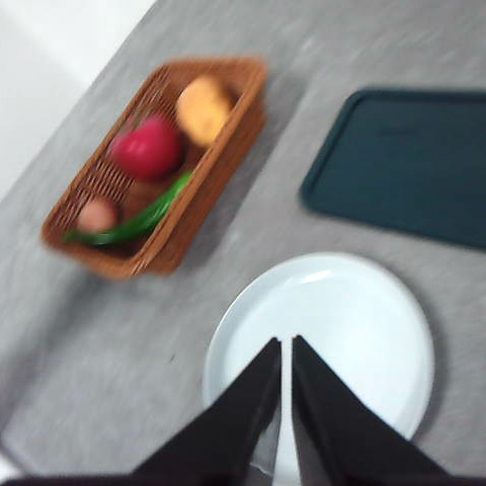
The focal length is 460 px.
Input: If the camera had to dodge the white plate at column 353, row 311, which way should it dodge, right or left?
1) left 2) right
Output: 1
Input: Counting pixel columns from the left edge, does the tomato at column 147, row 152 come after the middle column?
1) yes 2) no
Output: 2
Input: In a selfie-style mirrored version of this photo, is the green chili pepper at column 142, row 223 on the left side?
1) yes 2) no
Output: 2
